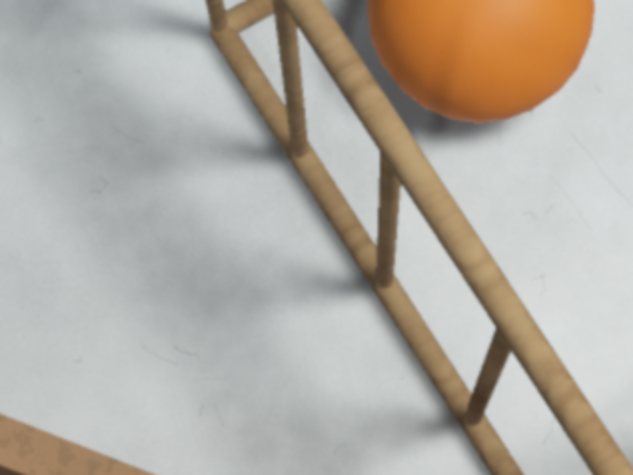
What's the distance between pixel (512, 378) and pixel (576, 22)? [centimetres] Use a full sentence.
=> The direct distance between pixel (512, 378) and pixel (576, 22) works out to 10.2 centimeters.
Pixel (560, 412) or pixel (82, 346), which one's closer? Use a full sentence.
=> In the comparison between pixel (82, 346) and pixel (560, 412), the closer to the camera is pixel (560, 412).
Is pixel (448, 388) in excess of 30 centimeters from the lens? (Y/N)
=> Y
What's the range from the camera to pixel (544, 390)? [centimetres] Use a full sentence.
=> From where the picture was taken, pixel (544, 390) is about 31.6 centimeters away.
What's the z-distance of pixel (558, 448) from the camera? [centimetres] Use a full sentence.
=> The range from the camera to pixel (558, 448) is 44.3 centimeters.
